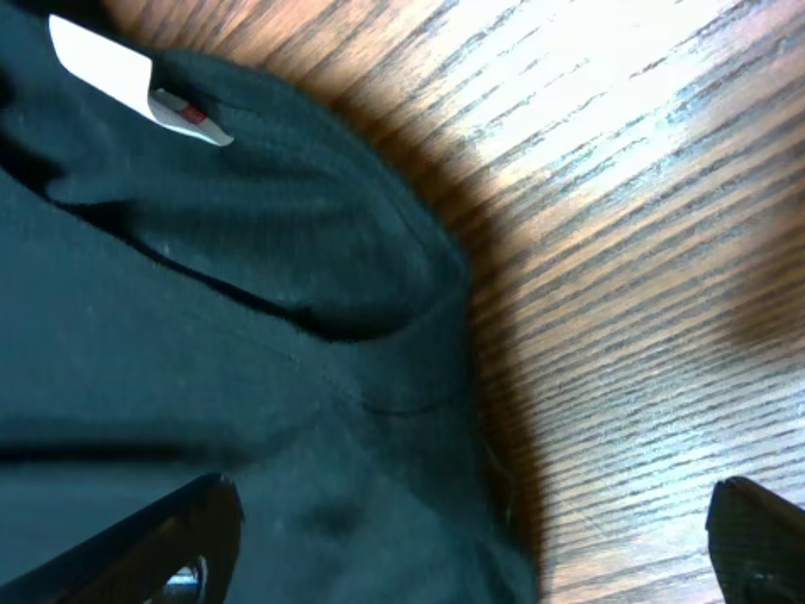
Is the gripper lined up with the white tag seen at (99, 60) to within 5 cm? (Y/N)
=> N
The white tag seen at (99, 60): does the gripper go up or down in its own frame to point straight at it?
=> up
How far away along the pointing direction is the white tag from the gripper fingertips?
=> approx. 6.6 cm
